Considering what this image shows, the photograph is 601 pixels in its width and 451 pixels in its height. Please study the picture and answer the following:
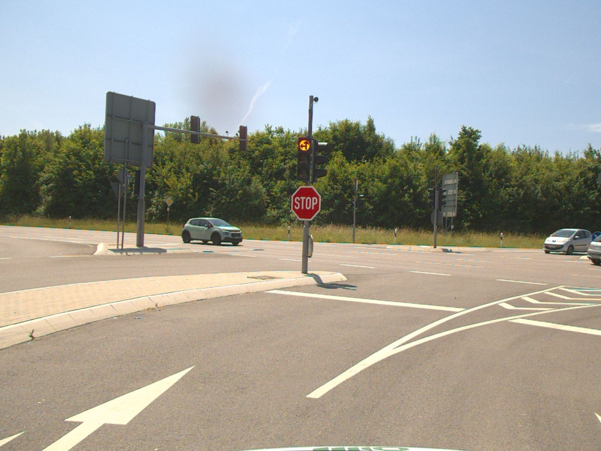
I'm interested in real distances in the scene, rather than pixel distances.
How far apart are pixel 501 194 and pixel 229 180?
27.6 m

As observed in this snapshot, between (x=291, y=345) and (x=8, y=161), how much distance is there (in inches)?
2767

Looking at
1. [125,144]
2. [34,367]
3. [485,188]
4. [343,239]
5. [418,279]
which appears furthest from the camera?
[485,188]

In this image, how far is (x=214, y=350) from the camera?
7.24 meters

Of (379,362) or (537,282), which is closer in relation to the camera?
(379,362)

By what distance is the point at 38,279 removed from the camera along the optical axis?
14.9m

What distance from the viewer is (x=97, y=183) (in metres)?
63.0

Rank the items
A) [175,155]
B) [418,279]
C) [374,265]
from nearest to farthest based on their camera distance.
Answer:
[418,279] < [374,265] < [175,155]

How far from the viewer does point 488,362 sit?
681cm

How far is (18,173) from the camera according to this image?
6844 cm

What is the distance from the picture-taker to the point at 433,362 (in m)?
6.75

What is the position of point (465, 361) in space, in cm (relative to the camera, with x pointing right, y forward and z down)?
(195, 711, 153)

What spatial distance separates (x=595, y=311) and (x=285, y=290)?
648 cm

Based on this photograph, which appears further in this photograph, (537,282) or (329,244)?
(329,244)

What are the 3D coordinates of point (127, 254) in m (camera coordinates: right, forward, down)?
(-6.95, 24.79, 1.10)

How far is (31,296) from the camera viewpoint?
35.0ft

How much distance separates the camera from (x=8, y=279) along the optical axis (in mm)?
14550

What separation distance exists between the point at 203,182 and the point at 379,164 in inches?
768

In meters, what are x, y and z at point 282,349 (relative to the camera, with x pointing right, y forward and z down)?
(-0.22, 7.37, 1.43)

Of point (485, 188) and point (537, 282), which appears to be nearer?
point (537, 282)

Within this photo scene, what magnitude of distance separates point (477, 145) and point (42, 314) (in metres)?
61.6

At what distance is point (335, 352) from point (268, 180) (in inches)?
2297

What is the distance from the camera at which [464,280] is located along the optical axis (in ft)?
58.4
